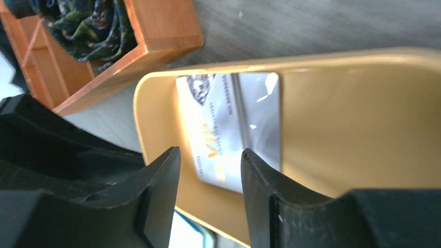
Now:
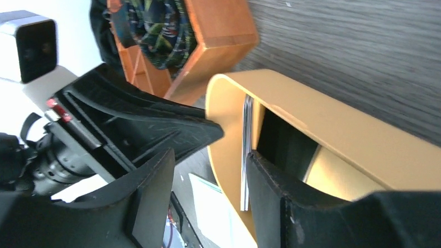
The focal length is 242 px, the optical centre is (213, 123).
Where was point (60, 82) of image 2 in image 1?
out of view
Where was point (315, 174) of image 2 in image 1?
hidden
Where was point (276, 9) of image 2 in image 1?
[225, 15]
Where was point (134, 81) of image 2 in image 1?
[29, 57]
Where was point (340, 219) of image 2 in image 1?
on the gripper
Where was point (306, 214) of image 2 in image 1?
on the gripper
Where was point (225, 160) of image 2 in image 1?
hidden
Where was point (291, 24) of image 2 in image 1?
[242, 35]
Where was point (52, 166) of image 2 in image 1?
out of view
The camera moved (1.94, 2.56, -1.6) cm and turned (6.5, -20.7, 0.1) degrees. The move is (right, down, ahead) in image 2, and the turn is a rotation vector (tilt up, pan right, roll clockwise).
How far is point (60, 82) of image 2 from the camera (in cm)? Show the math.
Same point in image 1: out of view, so can't triangulate
Depth by eye ~ 19.5 cm
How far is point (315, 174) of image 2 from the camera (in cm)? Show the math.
Same point in image 1: hidden, so can't triangulate
Depth by eye ~ 15.3 cm
